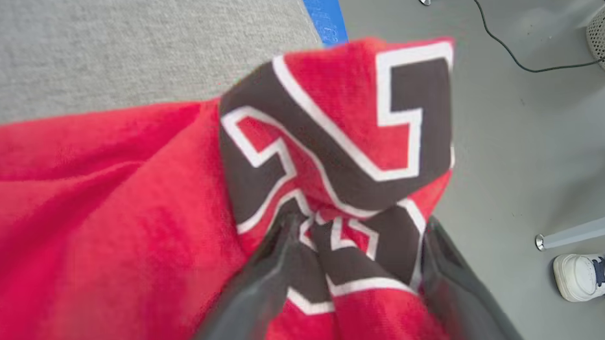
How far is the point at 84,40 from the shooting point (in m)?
0.144

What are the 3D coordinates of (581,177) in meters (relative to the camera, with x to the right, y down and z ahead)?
(0.932, 0.021, 0.945)

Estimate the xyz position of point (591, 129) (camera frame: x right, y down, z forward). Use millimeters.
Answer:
(1059, -157, 1043)

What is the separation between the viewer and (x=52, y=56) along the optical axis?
0.137 m

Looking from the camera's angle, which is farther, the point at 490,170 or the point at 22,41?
the point at 490,170

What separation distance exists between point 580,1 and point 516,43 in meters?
0.497

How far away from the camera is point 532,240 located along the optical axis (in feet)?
2.583

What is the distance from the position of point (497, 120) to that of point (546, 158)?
0.674ft

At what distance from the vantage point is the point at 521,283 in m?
0.717

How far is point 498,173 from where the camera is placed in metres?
0.849

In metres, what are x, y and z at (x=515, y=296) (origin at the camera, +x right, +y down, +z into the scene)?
(0.515, 0.306, 0.694)

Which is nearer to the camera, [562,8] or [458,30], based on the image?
[458,30]

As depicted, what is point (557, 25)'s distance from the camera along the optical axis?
1208mm

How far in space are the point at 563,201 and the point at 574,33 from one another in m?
0.835

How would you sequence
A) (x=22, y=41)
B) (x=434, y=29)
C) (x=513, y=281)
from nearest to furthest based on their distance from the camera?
(x=22, y=41)
(x=513, y=281)
(x=434, y=29)

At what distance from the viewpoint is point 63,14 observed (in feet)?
0.471

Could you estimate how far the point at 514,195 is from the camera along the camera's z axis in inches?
32.77

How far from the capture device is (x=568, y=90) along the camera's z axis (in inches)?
44.46

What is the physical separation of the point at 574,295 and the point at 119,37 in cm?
101.3

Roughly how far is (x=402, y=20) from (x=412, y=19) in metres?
0.047

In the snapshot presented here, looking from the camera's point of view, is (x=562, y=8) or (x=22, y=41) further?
(x=562, y=8)

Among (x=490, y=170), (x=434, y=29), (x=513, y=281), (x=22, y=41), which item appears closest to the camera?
(x=22, y=41)

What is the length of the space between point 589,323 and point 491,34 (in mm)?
966
